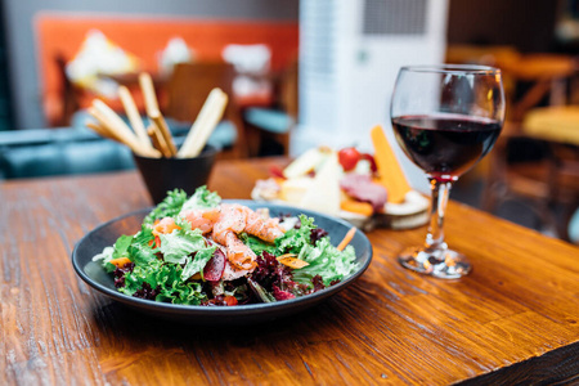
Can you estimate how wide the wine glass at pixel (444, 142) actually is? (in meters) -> Around 0.090 meters, I'd say.
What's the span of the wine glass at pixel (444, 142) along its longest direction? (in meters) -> Around 0.200 meters long.
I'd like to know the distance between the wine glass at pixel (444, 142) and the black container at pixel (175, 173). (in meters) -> About 0.309 meters apart.
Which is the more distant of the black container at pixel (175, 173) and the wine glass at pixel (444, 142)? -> The black container is the more distant one.
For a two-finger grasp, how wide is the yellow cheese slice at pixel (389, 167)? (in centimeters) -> Maybe 2.5 centimeters.
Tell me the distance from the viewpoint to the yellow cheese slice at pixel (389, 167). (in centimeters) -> Its depth is about 92.6 centimeters.
